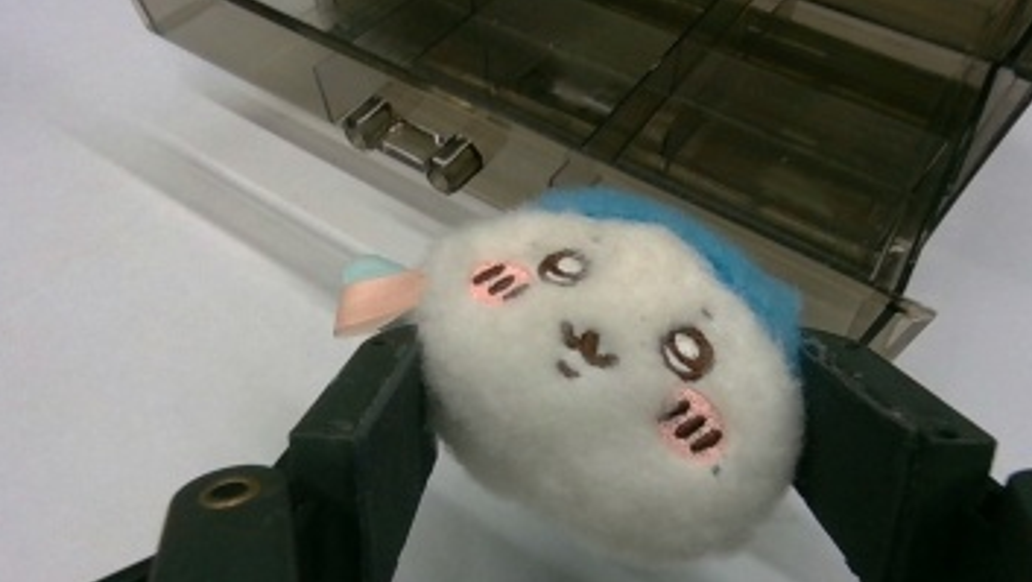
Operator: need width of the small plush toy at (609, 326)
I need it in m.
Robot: 0.054 m
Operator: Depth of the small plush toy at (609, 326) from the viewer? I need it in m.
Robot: 0.076 m
